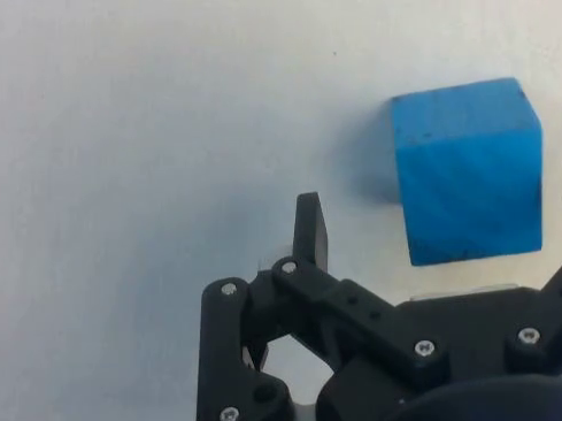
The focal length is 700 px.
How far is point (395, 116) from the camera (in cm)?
25.9
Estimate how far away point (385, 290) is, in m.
0.332
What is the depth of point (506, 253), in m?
0.257
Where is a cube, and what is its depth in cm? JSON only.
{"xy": [467, 171], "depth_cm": 23.8}
